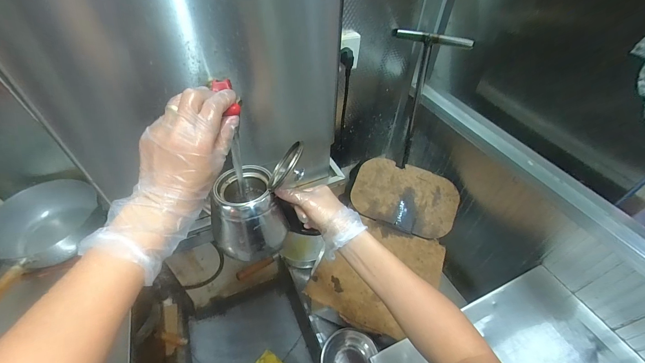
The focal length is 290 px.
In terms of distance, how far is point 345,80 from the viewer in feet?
2.519

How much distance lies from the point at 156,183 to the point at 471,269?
969mm

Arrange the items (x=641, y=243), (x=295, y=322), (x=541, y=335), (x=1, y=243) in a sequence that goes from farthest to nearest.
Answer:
(x=295, y=322) → (x=1, y=243) → (x=541, y=335) → (x=641, y=243)

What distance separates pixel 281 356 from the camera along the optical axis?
1242mm

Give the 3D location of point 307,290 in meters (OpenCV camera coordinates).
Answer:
(-0.039, 0.282, 0.739)

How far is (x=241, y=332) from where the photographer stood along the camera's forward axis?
1294mm

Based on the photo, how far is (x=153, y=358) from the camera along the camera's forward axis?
0.987 m

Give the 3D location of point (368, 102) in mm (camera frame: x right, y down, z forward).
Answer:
(152, -261, 941)

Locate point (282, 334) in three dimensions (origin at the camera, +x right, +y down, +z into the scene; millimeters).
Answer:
(-179, 691, 1292)

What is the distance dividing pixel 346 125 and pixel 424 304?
67.5cm

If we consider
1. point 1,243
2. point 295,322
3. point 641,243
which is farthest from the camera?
point 295,322

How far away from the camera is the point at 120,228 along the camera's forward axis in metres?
0.233

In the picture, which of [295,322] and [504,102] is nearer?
[504,102]

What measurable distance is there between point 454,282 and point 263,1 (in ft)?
3.514

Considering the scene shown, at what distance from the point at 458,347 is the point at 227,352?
1221 millimetres

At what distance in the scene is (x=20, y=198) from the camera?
0.765 meters

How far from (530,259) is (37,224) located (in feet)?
4.287

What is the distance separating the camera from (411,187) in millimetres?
887

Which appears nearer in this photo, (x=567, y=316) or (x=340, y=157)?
(x=567, y=316)

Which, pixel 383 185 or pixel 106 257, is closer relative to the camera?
pixel 106 257

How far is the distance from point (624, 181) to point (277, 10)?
0.861 metres

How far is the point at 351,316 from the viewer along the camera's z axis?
69.4 cm

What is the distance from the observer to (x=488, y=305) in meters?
0.641
